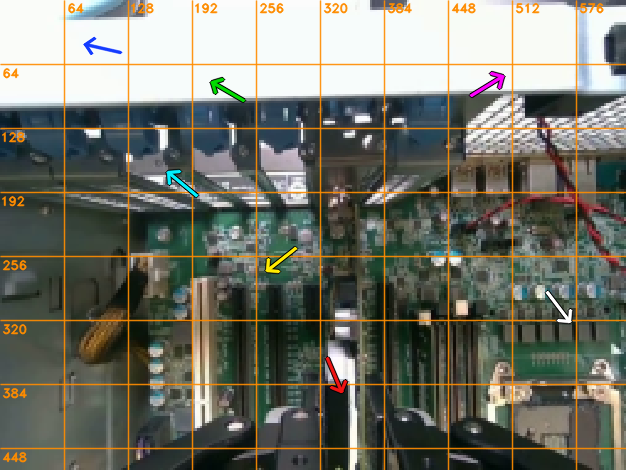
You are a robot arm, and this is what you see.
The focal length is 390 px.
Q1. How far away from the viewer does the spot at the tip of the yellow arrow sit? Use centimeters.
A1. Around 22.2 cm.

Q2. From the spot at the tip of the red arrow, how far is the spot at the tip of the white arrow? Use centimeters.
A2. Around 15.3 cm.

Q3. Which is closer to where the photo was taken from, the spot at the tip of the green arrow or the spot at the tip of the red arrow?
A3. The spot at the tip of the green arrow.

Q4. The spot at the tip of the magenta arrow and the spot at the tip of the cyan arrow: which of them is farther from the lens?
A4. The spot at the tip of the cyan arrow.

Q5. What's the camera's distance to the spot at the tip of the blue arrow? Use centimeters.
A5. Around 7.1 cm.

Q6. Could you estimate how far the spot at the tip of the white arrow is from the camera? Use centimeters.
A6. Around 21.8 cm.

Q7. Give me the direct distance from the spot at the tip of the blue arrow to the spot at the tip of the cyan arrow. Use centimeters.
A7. Around 5.3 cm.

